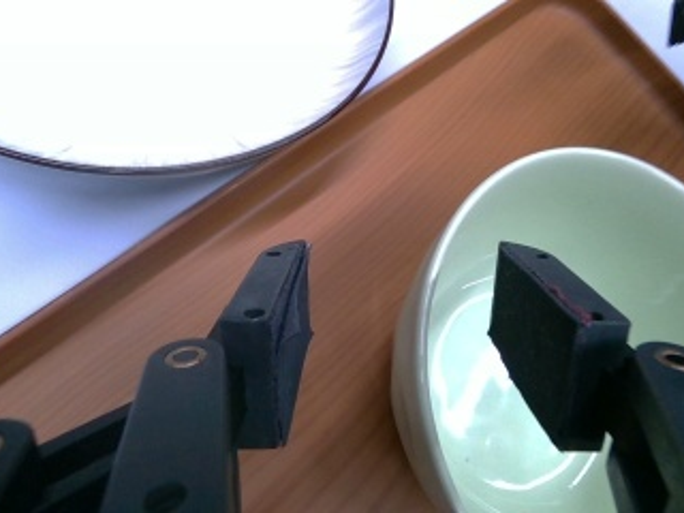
| tray (x, y) | x=353, y=193 |
| range to pixel x=646, y=319 (inches) | 7.6 |
